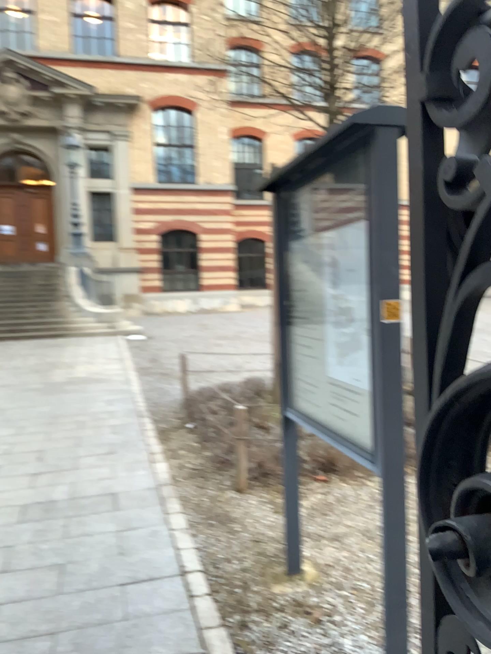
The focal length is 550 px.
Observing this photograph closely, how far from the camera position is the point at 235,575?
2773mm

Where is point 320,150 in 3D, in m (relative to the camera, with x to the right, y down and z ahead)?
(0.30, -0.67, 2.17)

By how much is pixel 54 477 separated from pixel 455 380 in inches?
163

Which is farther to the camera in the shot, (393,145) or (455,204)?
(393,145)

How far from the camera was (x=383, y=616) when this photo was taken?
179 centimetres

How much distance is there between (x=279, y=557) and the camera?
294 centimetres

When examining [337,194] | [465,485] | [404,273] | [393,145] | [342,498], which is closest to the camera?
[465,485]

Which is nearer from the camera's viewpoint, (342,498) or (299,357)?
(299,357)

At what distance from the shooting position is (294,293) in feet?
8.42

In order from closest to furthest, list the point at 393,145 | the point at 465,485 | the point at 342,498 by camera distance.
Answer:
the point at 465,485, the point at 393,145, the point at 342,498

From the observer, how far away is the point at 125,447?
469 cm

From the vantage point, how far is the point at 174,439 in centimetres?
491

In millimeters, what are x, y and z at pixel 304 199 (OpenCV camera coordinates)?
(263, -530, 2412)

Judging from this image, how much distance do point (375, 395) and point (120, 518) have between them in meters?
2.21

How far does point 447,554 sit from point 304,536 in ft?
9.56

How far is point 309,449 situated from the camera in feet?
14.7

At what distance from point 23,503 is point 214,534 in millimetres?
1395

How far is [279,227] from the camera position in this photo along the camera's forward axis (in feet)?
8.73

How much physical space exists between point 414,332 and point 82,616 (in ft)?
8.23

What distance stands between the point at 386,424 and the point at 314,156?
1108mm

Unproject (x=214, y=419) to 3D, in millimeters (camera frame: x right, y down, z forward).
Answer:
(-264, 886, 4902)

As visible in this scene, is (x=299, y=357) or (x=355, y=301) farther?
(x=299, y=357)

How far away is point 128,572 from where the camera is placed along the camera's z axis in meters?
2.80
